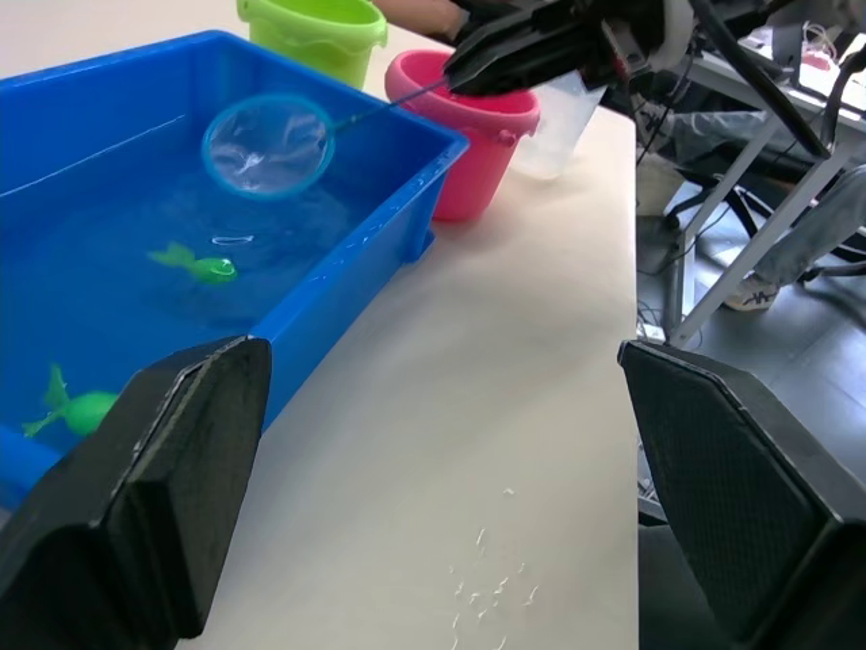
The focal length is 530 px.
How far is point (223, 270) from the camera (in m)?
0.251
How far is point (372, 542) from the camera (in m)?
0.191
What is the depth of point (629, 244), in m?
0.434
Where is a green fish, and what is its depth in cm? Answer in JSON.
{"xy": [211, 270], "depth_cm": 24.8}
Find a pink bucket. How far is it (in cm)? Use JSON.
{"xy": [494, 122], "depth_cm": 28.3}
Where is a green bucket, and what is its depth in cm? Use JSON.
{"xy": [329, 34], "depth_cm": 34.9}
